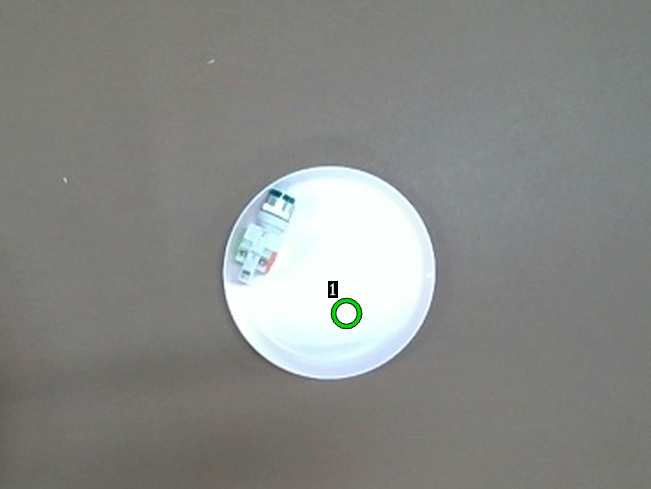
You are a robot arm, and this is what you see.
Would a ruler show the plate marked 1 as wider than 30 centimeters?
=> No.
